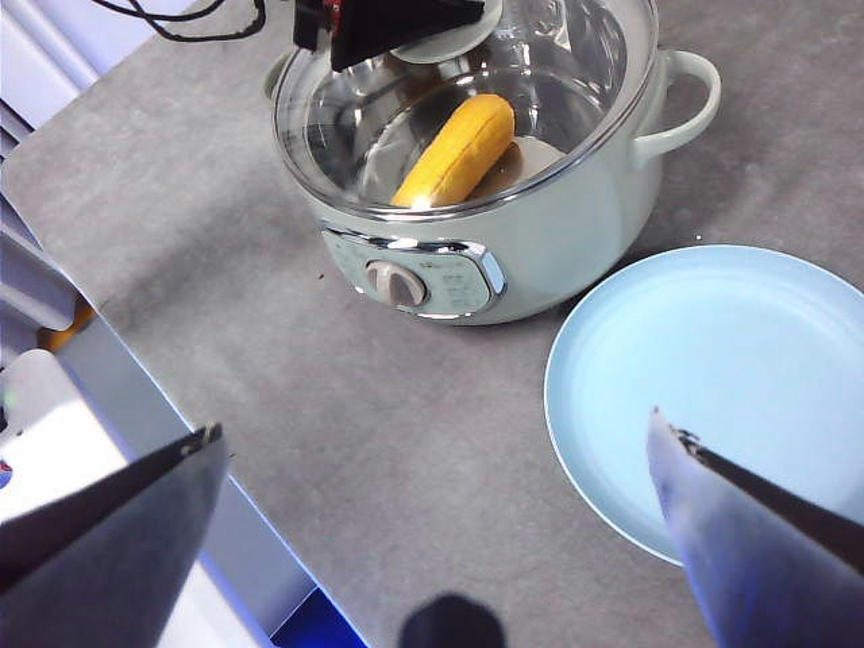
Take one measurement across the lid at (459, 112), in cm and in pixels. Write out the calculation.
Real size ≈ 22.2 cm
Edge pixels: (284, 157), (651, 65)
Apparent size = sqrt((651 - 284)^2 + (157 - 65)^2) = 378 px
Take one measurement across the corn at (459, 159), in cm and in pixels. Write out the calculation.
Real size ≈ 4.2 cm
Edge pixels: (433, 139), (482, 177)
Apparent size = sqrt((482 - 433)^2 + (177 - 139)^2) = 62 px
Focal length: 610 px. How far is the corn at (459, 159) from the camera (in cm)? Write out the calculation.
Distance = focal length * real size / apparent size = 610 * 4.2 / 62 = 41.3 cm
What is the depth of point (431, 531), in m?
0.37
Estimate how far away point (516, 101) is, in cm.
47.8
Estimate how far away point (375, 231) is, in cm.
34.4
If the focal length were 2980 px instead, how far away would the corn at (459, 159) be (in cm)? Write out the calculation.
Distance = focal length * real size / apparent size = 2980 * 4.2 / 62 = 201.9 cm
